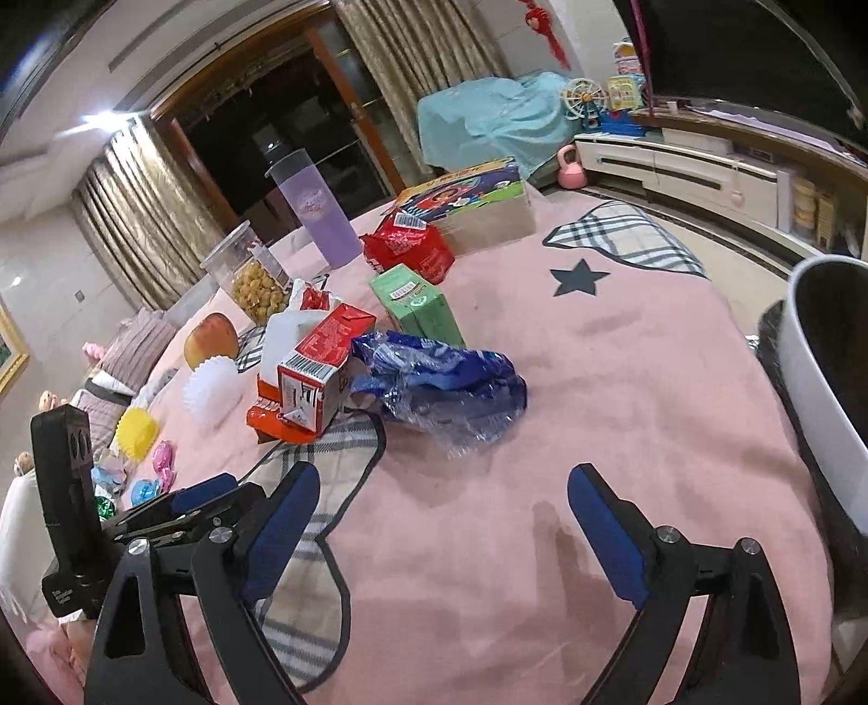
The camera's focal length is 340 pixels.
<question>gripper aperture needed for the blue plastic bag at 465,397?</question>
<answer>42 millimetres</answer>
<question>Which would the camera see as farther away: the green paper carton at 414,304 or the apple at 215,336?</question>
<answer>the apple</answer>
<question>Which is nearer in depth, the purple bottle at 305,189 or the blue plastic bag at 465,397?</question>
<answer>the blue plastic bag</answer>
